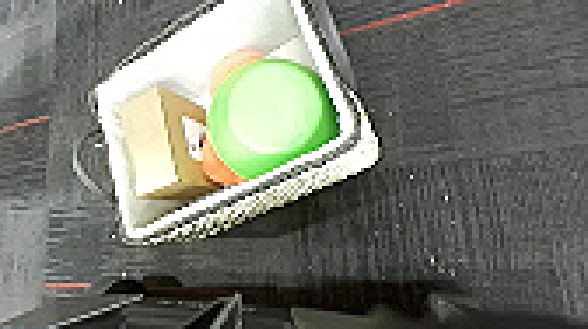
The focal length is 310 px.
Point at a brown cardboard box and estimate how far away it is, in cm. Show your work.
Location: (162, 117)
Edge pixels: (129, 149), (198, 139)
Size in pixels = √((198 − 129)² + (149 − 139)²) = 70 px
Actual size ≈ 10.9 cm
Depth = focal length × actual size / size in pixels = 310 × 10.9 / 70 = 48.3 cm
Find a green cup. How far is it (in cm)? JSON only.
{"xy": [271, 117], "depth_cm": 42.1}
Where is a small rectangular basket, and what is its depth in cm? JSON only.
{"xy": [229, 26], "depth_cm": 47.9}
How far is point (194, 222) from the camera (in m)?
0.424
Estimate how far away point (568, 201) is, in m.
0.391
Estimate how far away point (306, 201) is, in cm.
53.1
